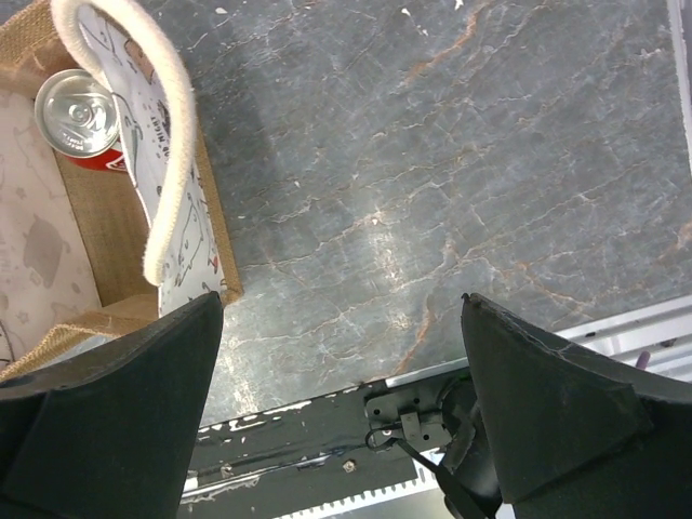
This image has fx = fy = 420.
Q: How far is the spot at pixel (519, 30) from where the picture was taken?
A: Approximately 37.5 cm
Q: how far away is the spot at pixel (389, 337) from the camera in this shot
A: Approximately 41.0 cm
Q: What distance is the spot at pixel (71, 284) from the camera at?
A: Approximately 34.9 cm
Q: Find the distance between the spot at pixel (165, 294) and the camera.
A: Approximately 24.9 cm
